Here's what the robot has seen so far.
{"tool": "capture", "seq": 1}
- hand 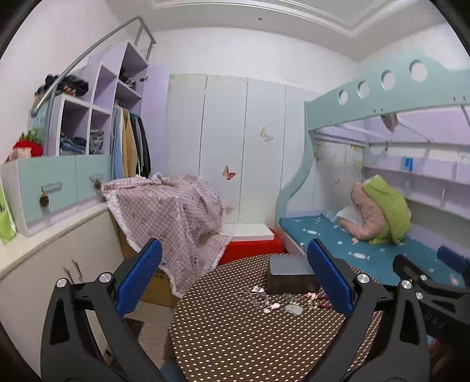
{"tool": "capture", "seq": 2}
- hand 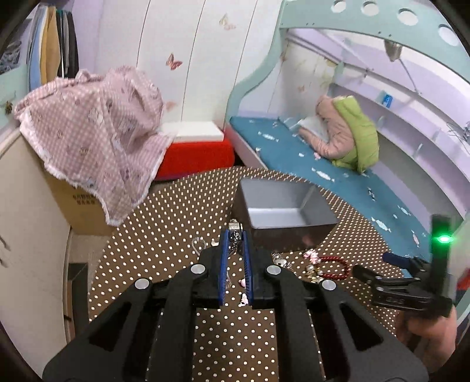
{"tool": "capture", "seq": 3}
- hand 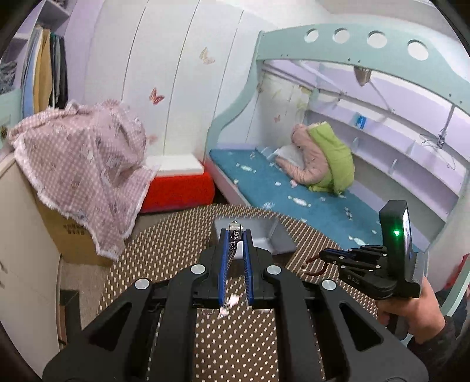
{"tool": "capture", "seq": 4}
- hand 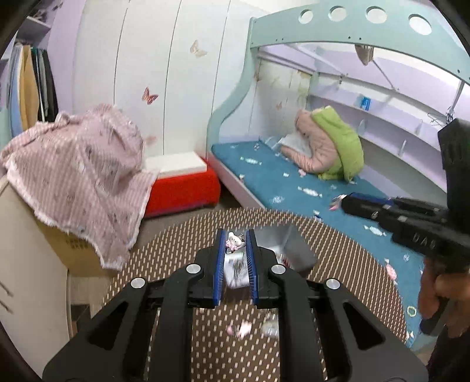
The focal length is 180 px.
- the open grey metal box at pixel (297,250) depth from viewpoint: 29 cm
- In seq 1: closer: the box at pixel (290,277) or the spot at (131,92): the box at pixel (290,277)
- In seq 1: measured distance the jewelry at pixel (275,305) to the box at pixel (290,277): 8 cm
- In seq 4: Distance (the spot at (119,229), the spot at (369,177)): 195 cm
